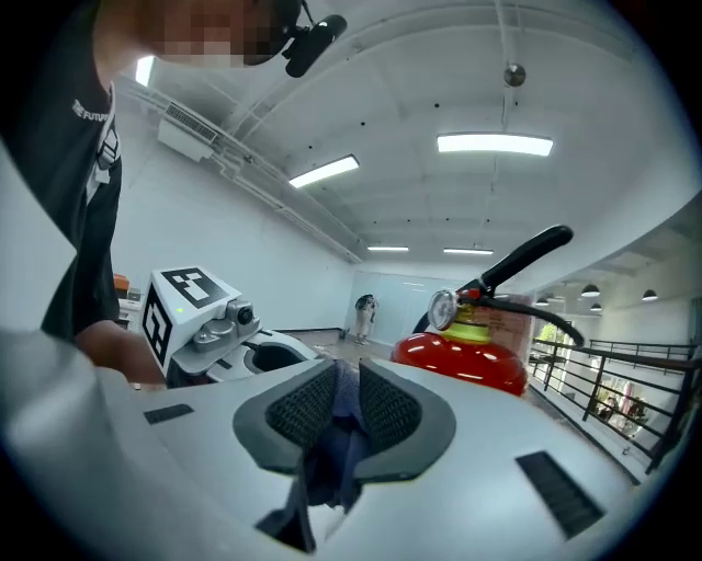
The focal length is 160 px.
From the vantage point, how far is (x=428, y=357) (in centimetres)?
10.6

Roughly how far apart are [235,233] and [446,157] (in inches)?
158.91

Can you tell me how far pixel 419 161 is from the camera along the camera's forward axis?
2386mm

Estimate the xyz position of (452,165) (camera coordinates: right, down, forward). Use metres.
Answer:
(1.803, -1.953, 2.255)

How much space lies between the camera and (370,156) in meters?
2.514

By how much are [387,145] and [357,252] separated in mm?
3671

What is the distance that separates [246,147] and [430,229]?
15.090 ft

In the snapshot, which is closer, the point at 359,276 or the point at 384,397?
the point at 384,397

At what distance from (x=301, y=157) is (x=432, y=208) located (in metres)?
3.129

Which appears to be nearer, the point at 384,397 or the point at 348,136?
the point at 384,397

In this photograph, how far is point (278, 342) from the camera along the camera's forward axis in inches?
6.54

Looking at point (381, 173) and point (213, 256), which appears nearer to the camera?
point (213, 256)

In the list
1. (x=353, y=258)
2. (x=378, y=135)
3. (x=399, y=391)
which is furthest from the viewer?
(x=353, y=258)

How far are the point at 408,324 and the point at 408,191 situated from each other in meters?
3.626

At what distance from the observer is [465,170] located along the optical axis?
87.91 inches

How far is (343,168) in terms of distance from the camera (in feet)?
6.294

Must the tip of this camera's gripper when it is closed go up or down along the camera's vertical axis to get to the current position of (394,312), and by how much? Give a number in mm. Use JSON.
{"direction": "down", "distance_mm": 1010}

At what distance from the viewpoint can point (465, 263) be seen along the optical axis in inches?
170.54

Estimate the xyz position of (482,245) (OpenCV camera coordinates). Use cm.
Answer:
(373.8, -91.9, 384.4)

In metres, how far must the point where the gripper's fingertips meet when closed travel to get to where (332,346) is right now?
4.093

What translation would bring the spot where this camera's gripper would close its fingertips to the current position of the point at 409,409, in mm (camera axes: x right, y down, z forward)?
(33, 3, -49)

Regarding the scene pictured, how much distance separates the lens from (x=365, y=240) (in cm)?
553.6

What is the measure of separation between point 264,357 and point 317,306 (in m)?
4.823

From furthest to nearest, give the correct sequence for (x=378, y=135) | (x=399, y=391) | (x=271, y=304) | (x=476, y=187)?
(x=271, y=304) → (x=476, y=187) → (x=378, y=135) → (x=399, y=391)

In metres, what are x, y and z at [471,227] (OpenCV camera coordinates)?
(3.224, -1.352, 3.661)

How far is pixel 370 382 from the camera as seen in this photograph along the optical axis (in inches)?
3.39

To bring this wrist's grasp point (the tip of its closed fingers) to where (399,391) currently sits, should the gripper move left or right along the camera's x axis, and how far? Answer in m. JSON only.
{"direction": "right", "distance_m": 0.030}
